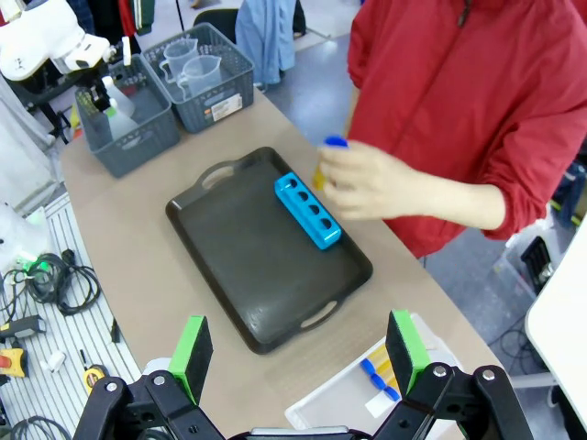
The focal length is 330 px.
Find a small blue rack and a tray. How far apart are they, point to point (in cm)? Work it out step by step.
Small blue rack: at (294, 194), depth ≈ 67.1 cm
Tray: at (278, 286), depth ≈ 64.9 cm
Offset in the image plane ≈ 18.4 cm
Depth offset = 67.1 - 64.9 = 2.2 cm
Distance = √(offset in the image plane² + depth offset²) = √(18.4² + 2.2²) = 18.5 cm
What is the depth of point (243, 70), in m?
0.807
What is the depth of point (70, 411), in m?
0.636
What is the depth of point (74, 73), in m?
0.524
